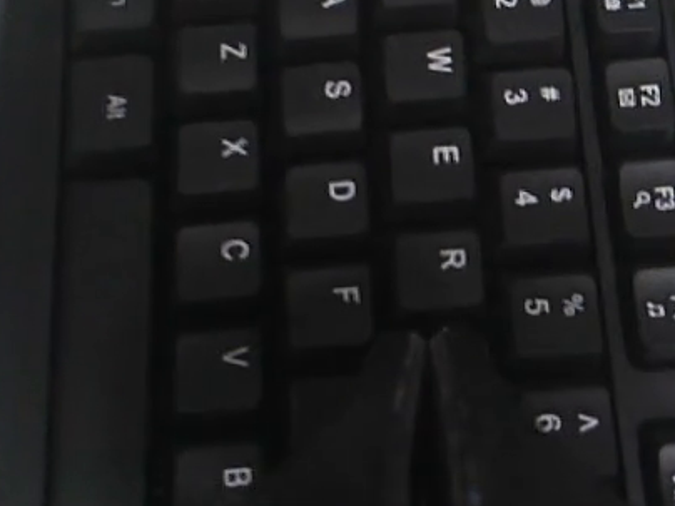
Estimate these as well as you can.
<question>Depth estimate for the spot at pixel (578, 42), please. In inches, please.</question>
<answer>around 5.8 inches</answer>
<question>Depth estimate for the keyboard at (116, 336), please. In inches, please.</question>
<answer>around 5.7 inches</answer>
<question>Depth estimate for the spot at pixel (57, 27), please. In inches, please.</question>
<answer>around 6.3 inches</answer>
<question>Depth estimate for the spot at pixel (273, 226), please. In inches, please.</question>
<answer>around 5.7 inches</answer>
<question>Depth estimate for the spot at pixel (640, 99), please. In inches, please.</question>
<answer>around 5.5 inches</answer>
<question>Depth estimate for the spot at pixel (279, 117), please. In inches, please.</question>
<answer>around 5.8 inches</answer>
